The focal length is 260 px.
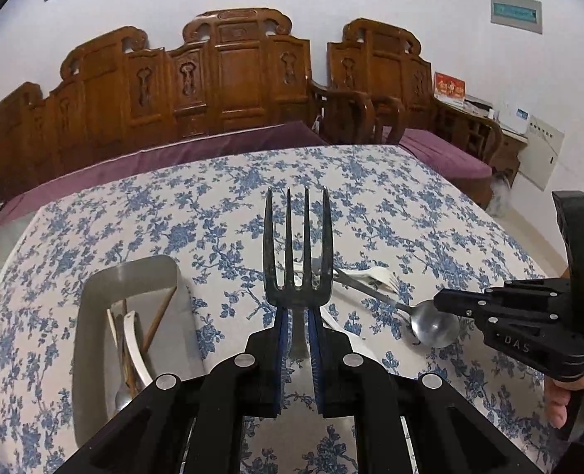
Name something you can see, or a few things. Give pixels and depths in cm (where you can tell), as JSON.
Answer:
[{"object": "white utensil", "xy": [135, 347], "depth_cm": 19.4}, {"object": "metal spoon", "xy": [433, 328], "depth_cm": 19.5}, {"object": "metal utensil box", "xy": [91, 297], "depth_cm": 21.6}, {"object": "metal fork", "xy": [298, 297]}]

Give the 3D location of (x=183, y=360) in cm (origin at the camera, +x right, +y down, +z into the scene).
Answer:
(-10.7, 12.0, 21.3)

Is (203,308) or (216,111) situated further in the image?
(216,111)

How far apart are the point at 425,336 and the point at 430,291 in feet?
0.34

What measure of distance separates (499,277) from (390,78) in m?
1.33

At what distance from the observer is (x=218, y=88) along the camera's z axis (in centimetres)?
102.0

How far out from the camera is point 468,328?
0.780ft

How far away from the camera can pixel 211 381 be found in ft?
0.22

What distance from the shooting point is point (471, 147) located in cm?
106.1

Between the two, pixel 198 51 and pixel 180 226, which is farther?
pixel 198 51

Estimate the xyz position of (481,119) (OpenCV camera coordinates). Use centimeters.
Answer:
(97.4, -62.5, 94.8)

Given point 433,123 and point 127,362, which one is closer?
point 127,362

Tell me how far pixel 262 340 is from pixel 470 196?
4.077 ft

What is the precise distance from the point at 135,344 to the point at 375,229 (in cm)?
35.2

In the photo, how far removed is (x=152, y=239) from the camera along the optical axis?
35.3 centimetres

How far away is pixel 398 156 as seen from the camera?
0.63 metres

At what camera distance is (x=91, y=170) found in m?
0.88

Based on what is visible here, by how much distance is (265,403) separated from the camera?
6.4cm
